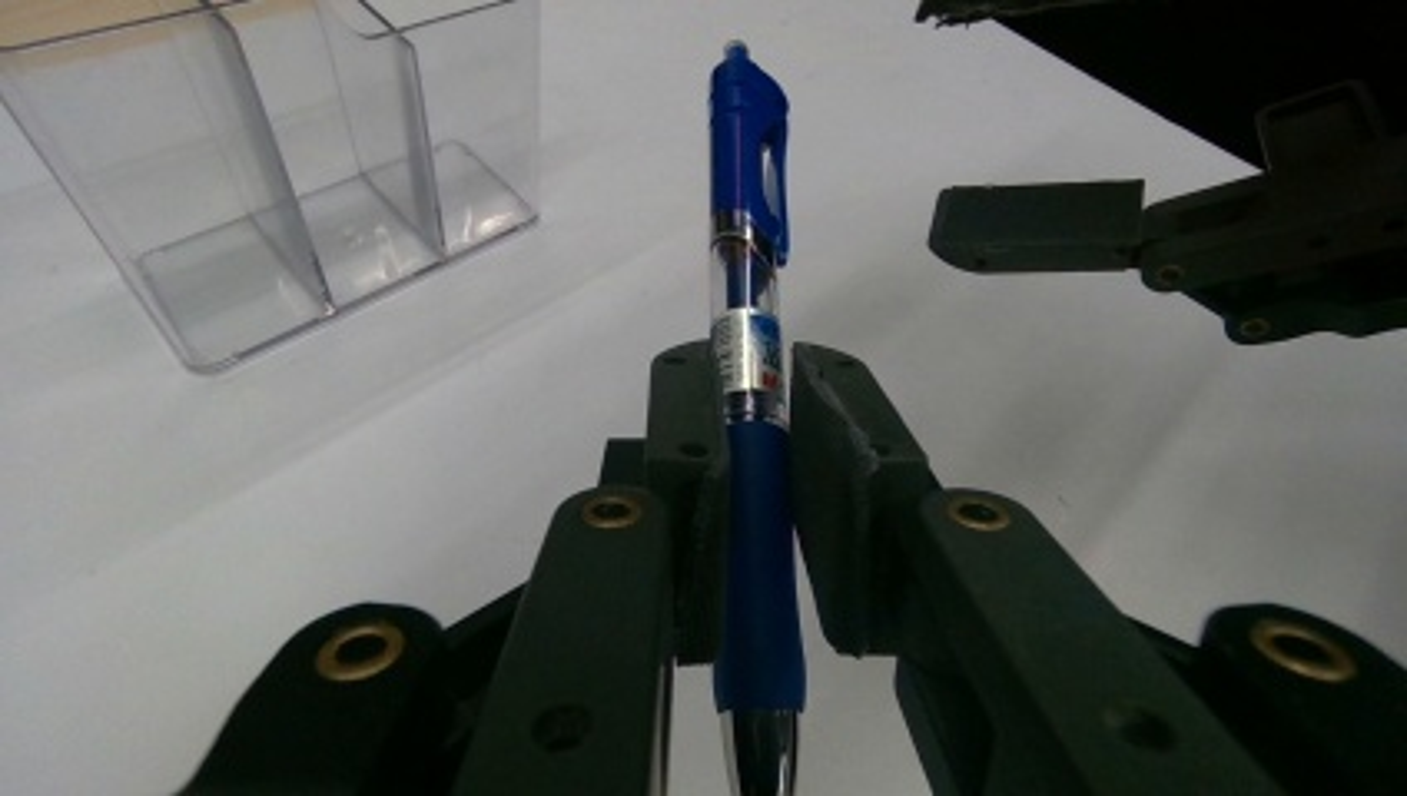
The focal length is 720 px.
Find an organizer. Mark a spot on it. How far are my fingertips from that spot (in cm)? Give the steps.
Where the fingertips would meet: pixel (767, 411), depth ≈ 11.2 cm
Organizer: pixel (287, 140), depth ≈ 18.2 cm
Forward = object depth − fingertip depth = 18.2 − 11.2 = 7.0 cm
Right of the fingertips ≈ -11.6 cm
Down from the fingertips ≈ -6.8 cm
Total distance = √(forward² + right² + down²) = √(7.0² + (-11.6)² + (-6.8)²) = 15.2 cm
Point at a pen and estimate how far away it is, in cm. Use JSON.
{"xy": [758, 671], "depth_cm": 8.5}
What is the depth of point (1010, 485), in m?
0.239
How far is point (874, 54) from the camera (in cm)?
39.1
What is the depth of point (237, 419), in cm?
20.7
